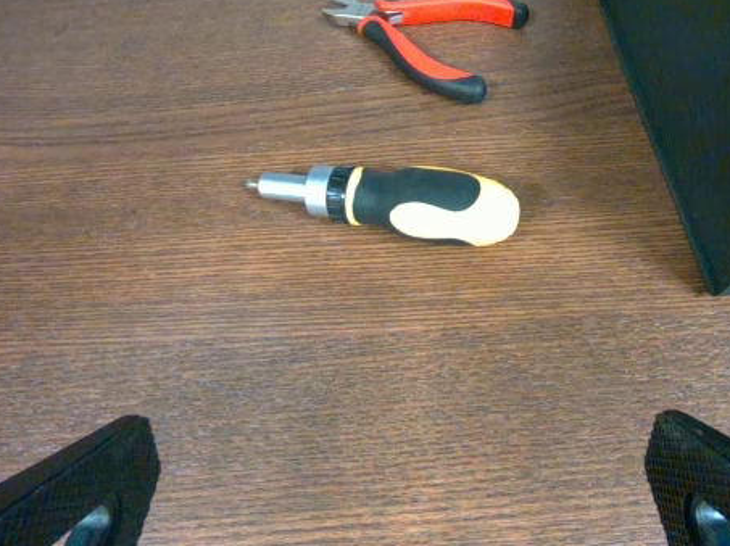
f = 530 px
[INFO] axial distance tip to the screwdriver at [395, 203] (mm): 120
